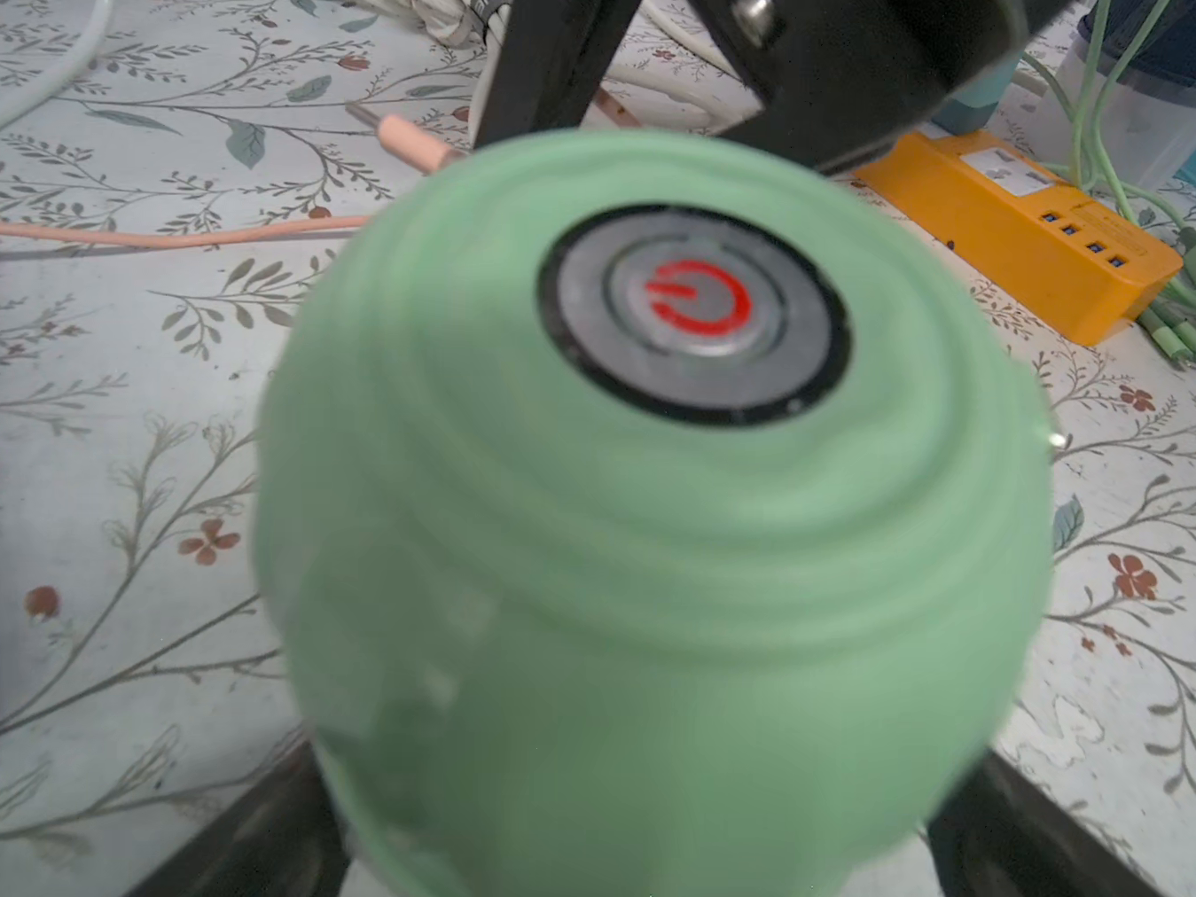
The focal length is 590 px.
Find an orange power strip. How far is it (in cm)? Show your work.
Position in the image: (1021, 223)
Opposite edges: (981, 273), (1050, 174)
Apparent size = sqrt((1050 - 981)**2 + (273 - 174)**2) = 121 px
Actual size ~ 5.3 cm
Depth = focal length * actual size / apparent size = 590 * 5.3 / 121 = 25.8 cm
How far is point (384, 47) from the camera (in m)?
0.32
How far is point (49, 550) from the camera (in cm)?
13.9
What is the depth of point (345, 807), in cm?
6.1
